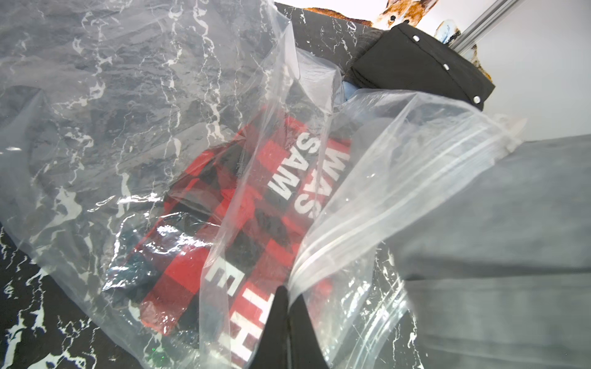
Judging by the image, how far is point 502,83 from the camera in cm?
55.5

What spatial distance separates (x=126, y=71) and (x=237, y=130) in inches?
6.72

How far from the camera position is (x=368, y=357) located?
271mm

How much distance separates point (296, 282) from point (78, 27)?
1.436 feet

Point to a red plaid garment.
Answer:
(255, 224)

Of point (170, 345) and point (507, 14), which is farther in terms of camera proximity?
point (507, 14)

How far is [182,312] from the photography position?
8.97 inches

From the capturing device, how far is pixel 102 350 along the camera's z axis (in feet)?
0.660

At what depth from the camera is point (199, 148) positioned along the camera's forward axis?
0.291 meters

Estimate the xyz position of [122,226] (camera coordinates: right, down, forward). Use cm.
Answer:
(-19.3, 4.9, 23.7)

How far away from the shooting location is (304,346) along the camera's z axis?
6.3cm

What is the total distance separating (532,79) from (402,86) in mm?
438

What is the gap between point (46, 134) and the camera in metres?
0.241

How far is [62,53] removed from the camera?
0.273 metres

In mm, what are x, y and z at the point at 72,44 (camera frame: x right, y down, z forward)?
(-298, -174, 281)

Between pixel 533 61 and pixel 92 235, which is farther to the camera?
pixel 533 61

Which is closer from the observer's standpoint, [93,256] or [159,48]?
[93,256]

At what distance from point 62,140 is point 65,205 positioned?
0.077 meters
